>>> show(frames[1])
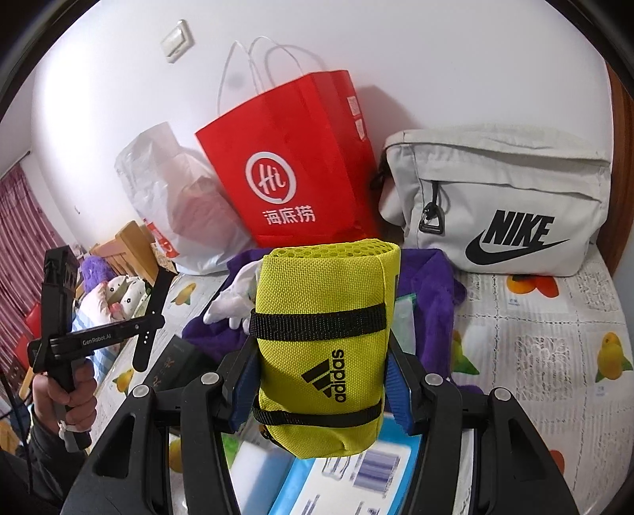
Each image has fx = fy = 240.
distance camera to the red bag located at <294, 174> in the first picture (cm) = 30.7
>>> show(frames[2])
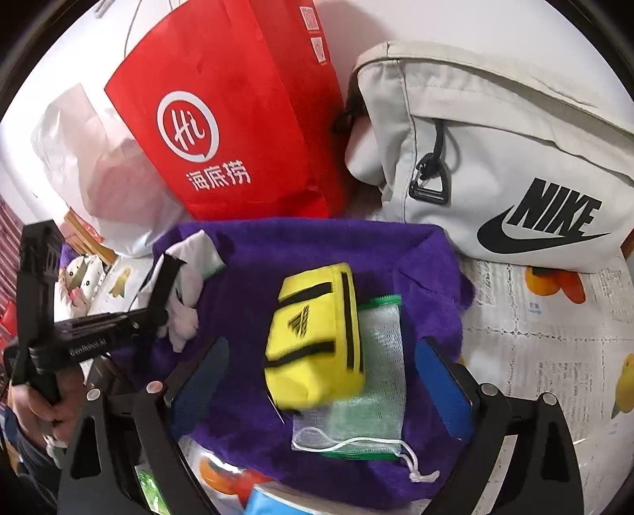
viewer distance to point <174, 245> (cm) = 24.3
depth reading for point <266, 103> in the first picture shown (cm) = 24.5
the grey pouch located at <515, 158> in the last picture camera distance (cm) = 11.4
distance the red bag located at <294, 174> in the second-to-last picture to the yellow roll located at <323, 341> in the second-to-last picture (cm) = 26.8
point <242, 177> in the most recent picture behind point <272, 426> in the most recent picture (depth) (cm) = 6.6
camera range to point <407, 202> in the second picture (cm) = 18.6
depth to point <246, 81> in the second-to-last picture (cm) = 33.4
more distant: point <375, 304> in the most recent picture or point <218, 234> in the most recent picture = point <218, 234> in the most recent picture
